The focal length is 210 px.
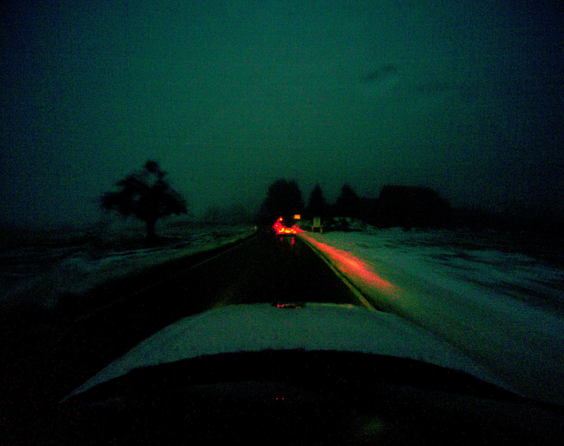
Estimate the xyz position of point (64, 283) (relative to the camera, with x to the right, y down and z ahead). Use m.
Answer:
(-5.52, 1.53, 5.25)

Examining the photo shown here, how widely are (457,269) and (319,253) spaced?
5.25m

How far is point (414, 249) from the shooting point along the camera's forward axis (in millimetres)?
11511

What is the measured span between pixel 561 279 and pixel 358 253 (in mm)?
5485

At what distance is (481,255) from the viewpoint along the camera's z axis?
8905mm

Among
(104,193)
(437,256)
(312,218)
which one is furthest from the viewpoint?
(312,218)

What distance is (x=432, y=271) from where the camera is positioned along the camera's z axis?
6419mm

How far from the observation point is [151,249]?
13.6 metres

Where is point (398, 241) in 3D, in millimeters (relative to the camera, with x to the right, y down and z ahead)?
(9219, 1621, 17290)

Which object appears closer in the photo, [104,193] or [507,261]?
[507,261]

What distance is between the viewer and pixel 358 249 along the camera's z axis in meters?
12.1

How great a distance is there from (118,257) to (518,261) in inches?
659

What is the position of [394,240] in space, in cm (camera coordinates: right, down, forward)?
(921, 161, 1790)

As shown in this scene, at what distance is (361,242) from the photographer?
16890mm

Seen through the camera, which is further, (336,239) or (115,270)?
(336,239)

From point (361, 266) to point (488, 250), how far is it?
8.64m

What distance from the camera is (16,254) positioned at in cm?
1159

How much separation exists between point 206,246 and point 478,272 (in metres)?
12.9

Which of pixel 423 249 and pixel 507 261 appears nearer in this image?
pixel 507 261

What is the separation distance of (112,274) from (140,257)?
4.56m

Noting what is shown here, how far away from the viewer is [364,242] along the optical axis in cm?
1699

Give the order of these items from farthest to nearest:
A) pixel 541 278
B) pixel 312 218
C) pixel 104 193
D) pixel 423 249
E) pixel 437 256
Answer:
pixel 312 218
pixel 104 193
pixel 423 249
pixel 437 256
pixel 541 278

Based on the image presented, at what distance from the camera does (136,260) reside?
9.30 metres
